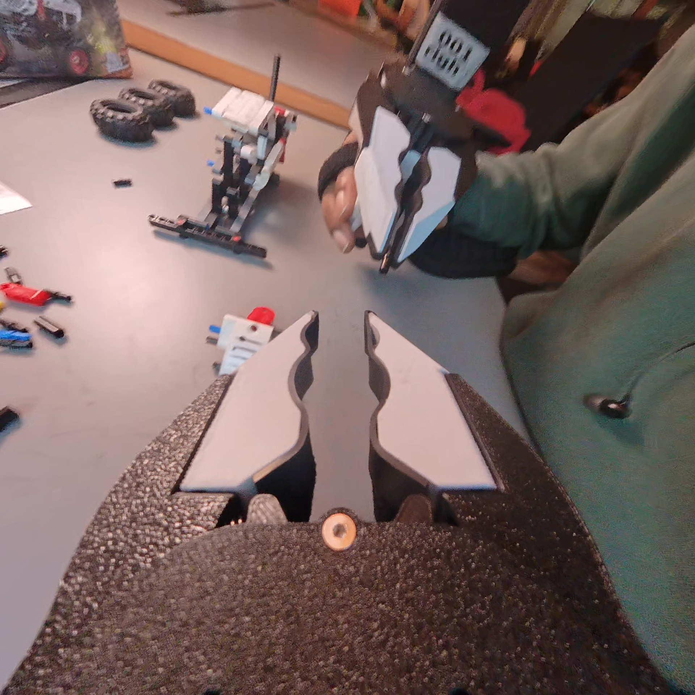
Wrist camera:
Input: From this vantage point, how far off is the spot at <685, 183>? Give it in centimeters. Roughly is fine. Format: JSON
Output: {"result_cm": 20}
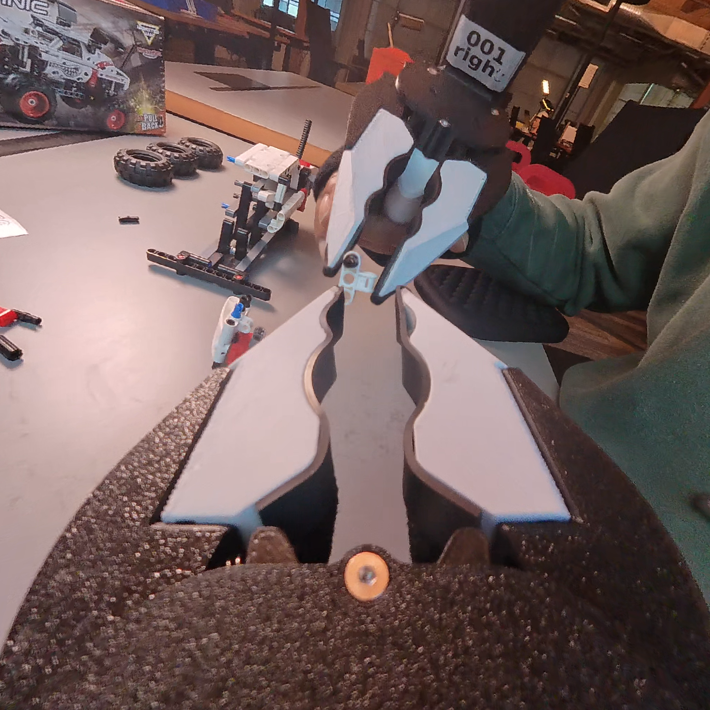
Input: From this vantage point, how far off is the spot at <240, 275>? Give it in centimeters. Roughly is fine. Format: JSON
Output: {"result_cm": 32}
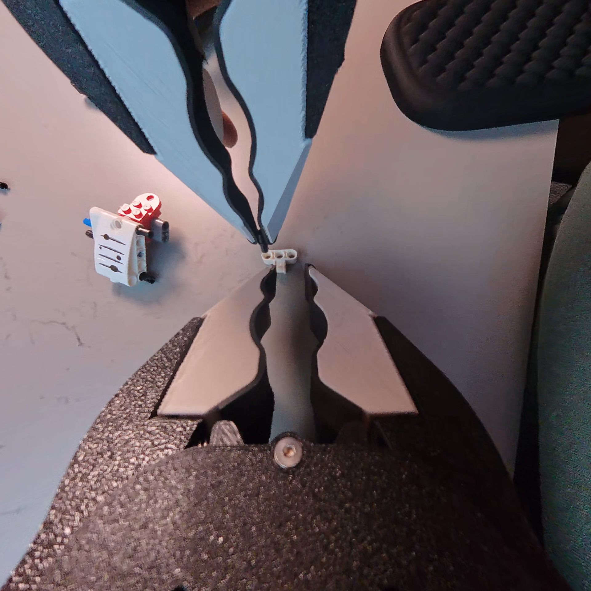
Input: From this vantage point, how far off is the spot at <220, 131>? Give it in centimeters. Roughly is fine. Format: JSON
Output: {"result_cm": 13}
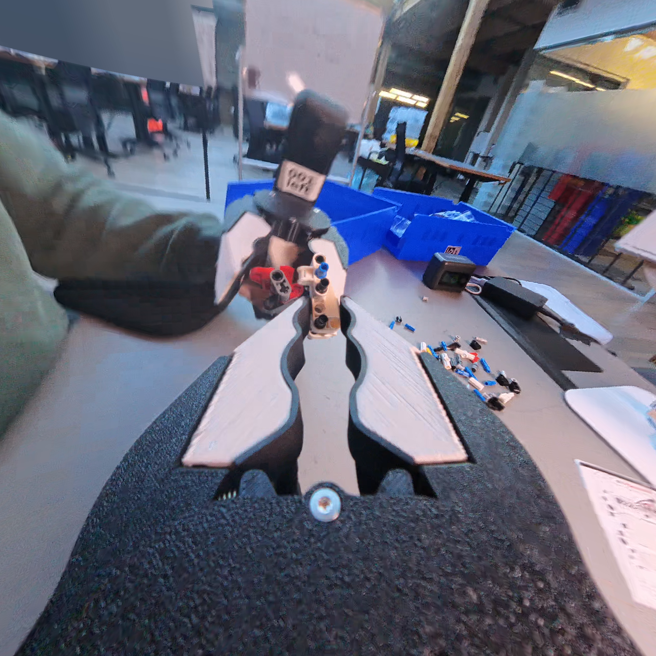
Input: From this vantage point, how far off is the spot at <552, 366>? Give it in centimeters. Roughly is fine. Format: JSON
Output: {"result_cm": 39}
